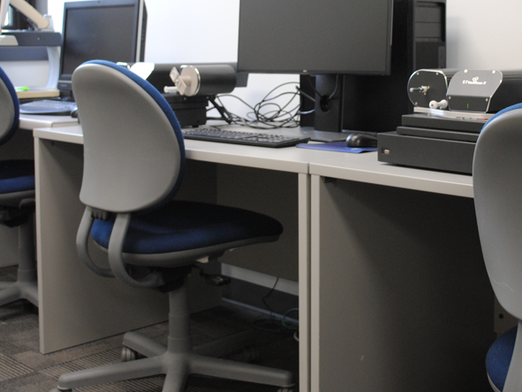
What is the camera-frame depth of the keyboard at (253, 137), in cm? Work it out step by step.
Opposite edges: (182, 130), (304, 142)
True span across the view ≈ 33.0 cm
Apparent span = √((304 - 182)² + (142 - 130)²) = 123 px
Focal length ≈ 710 px
Depth = focal length × true span / apparent span = 710 × 33.0 / 123 = 190.5 cm
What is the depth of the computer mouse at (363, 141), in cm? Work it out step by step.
Opposite edges: (345, 140), (377, 141)
True span across the view ≈ 7.8 cm
Apparent span = √((377 - 345)² + (141 - 140)²) = 32 px
Depth = focal length × true span / apparent span = 710 × 7.8 / 32 = 173.1 cm
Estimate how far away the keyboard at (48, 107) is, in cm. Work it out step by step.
Opposite edges: (20, 107), (76, 107)
True span across the view ≈ 21.9 cm
Apparent span = 76 - 20 = 56 px
Depth = focal length × true span / apparent span = 710 × 21.9 / 56 = 277.7 cm
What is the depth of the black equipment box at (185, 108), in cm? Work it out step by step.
Opposite edges: (164, 96), (207, 96)
True span across the view ≈ 14.0 cm
Apparent span = 207 - 164 = 43 px
Depth = focal length × true span / apparent span = 710 × 14.0 / 43 = 231.2 cm
